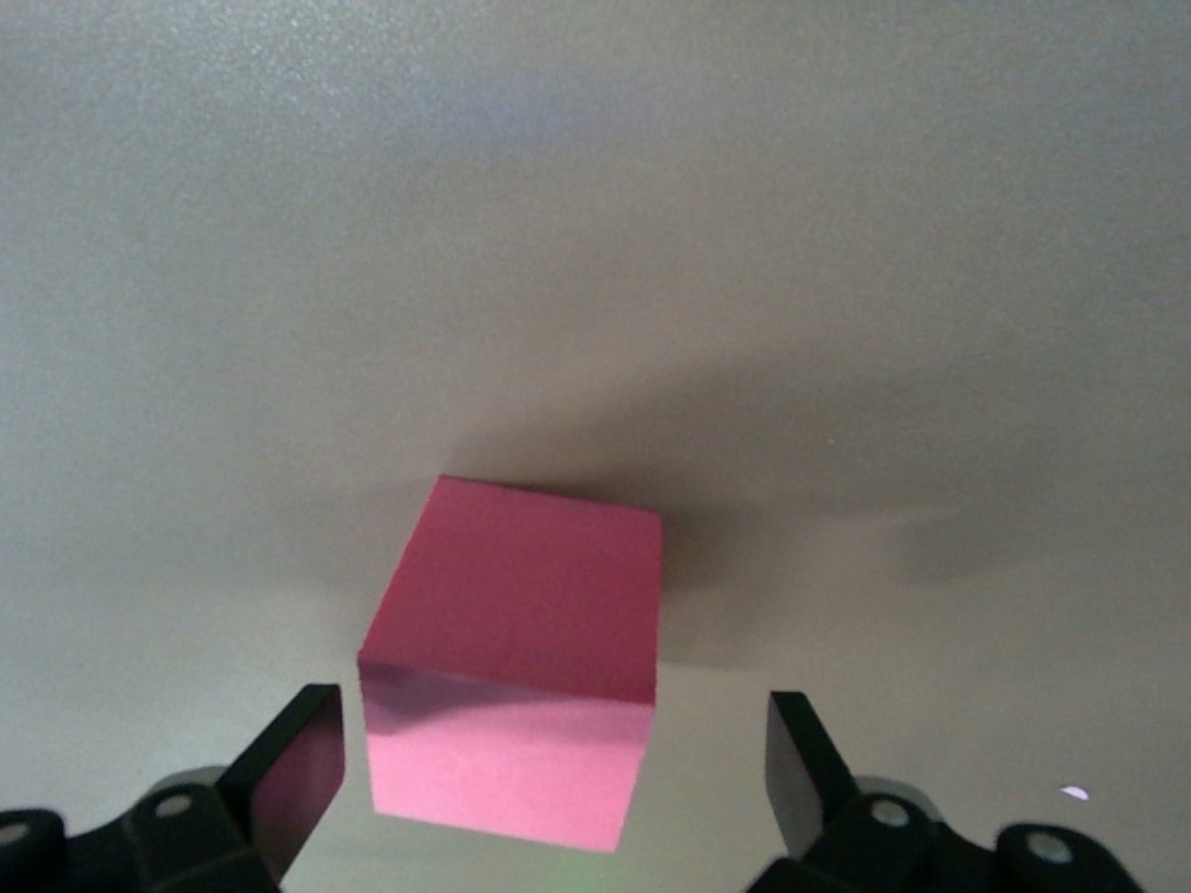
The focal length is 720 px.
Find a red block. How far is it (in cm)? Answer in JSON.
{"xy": [510, 650], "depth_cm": 14.6}
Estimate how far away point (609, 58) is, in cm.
13.0
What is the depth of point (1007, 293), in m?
0.147
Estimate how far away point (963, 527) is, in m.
0.181
